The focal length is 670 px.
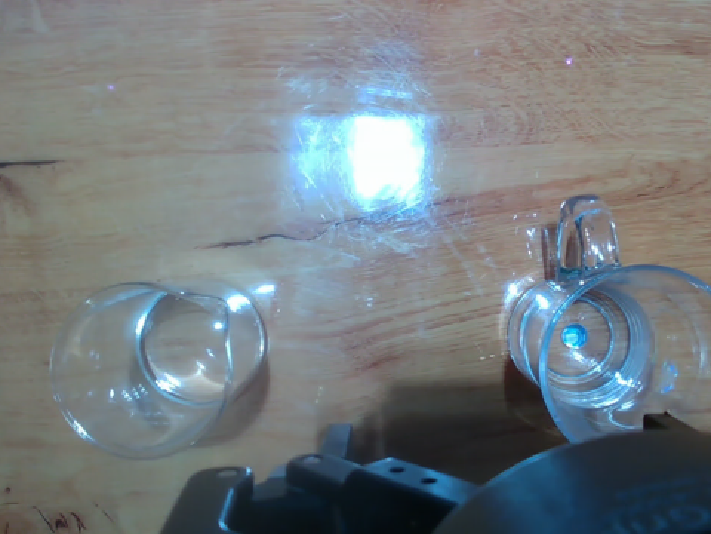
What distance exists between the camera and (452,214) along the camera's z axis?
423 millimetres

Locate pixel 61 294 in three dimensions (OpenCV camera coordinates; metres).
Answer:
(-0.187, 0.017, 0.434)

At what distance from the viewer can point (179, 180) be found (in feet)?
1.411

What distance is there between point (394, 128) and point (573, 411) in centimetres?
20.2

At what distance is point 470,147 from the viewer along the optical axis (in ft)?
1.385

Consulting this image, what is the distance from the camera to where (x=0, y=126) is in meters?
0.433

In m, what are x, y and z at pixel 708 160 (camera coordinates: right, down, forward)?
(0.222, -0.067, 0.416)

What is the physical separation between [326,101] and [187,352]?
0.597ft

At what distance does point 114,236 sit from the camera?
432 mm

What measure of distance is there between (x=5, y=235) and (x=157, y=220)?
0.097 metres

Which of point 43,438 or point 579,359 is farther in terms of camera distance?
point 43,438

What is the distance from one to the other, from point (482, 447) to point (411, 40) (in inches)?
10.28

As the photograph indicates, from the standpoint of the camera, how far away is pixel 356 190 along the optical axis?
16.76 inches

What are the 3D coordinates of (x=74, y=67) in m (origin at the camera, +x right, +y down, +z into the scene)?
(-0.176, -0.125, 0.431)

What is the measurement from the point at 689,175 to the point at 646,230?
1.71 inches

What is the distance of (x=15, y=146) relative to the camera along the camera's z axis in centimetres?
43.3

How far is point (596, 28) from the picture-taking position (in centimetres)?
41.7

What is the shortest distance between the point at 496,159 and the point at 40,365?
318 mm

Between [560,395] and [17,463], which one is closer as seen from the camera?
[560,395]

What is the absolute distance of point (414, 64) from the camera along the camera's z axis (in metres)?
0.423

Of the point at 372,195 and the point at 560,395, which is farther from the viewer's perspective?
the point at 372,195
